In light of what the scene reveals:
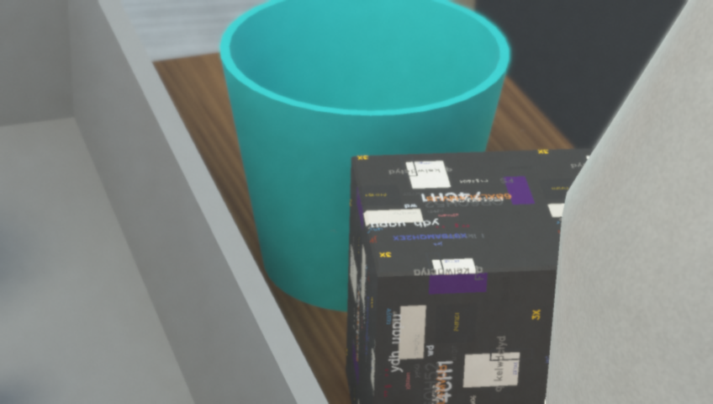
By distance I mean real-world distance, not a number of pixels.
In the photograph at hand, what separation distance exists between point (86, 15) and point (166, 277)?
0.388 feet

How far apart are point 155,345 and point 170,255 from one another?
35 millimetres

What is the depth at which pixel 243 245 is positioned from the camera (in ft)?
1.663

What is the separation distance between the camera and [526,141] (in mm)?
715

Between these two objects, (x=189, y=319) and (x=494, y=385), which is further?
(x=189, y=319)

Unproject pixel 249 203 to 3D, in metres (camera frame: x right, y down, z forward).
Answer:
(-0.036, 0.000, 0.672)

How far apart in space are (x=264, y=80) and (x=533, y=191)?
12.9cm

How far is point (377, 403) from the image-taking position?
51.8 centimetres

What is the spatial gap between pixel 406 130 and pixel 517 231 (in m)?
0.068

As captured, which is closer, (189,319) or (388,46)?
(189,319)

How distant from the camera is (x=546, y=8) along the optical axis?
2.554 m

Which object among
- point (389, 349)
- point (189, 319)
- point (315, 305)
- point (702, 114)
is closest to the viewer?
point (702, 114)

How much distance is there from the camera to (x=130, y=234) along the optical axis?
2.079 ft

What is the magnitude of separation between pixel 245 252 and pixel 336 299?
0.373 feet

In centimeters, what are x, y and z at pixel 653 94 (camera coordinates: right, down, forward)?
(4.3, -1.6, 28.8)

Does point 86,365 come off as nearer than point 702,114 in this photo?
No

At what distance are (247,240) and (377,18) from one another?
8.4 cm

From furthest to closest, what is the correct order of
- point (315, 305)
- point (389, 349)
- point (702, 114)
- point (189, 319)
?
1. point (315, 305)
2. point (189, 319)
3. point (389, 349)
4. point (702, 114)

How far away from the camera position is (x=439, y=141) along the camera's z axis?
580 mm

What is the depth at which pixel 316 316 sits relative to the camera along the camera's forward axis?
0.614 metres

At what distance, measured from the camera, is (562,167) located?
1.793 ft

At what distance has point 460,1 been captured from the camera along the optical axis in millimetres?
2939

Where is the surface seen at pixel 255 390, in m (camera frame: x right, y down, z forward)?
(-0.025, 0.047, 0.489)
